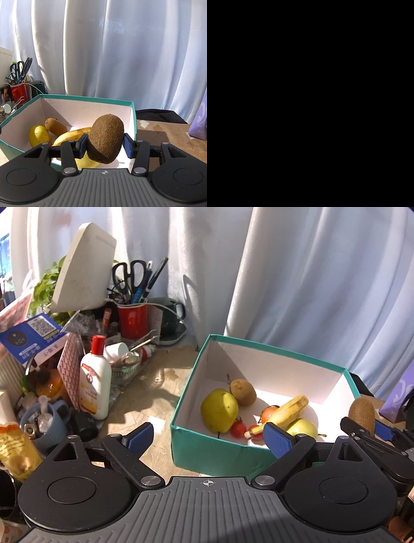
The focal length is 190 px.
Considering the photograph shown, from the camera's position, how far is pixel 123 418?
320 millimetres

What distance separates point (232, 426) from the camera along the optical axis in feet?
1.020

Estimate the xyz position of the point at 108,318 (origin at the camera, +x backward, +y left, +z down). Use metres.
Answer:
(-0.385, 0.225, -0.135)

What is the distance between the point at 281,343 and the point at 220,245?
0.316m

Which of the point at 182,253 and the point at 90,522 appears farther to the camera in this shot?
the point at 182,253

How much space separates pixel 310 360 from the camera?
1.091ft

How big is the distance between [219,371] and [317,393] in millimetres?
221

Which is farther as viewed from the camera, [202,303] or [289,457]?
[202,303]

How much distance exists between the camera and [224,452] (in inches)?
7.91

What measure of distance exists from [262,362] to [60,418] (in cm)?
39.1

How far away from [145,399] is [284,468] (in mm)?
327

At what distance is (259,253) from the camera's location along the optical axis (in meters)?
0.343

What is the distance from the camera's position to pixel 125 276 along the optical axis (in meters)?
0.404

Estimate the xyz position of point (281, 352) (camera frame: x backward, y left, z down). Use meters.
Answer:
(-0.340, -0.137, -0.046)

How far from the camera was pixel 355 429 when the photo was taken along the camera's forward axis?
0.166 meters

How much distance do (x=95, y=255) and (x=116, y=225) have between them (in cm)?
21.2

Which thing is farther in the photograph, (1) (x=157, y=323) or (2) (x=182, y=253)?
(1) (x=157, y=323)

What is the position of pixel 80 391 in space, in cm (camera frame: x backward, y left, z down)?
(-31.0, 24.3, 2.6)

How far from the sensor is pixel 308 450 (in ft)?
0.255

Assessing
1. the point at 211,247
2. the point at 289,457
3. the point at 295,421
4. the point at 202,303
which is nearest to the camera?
the point at 289,457

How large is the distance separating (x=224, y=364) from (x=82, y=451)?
330 millimetres

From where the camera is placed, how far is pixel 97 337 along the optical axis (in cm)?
28.0

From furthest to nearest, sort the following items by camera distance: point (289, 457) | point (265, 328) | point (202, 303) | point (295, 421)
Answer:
point (265, 328) > point (202, 303) > point (295, 421) > point (289, 457)
